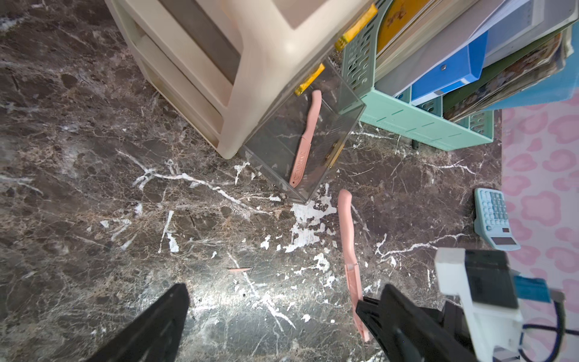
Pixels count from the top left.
Suppose someone pokes the mint file organizer at column 419, row 123 so it slides right in the picture; does it go toward the centre or away from the centre of the frame?
Away from the centre.

Looking at a transparency of this image from the side where it reads correctly, is the mint file organizer at column 419, row 123 to the right or left?
Right.

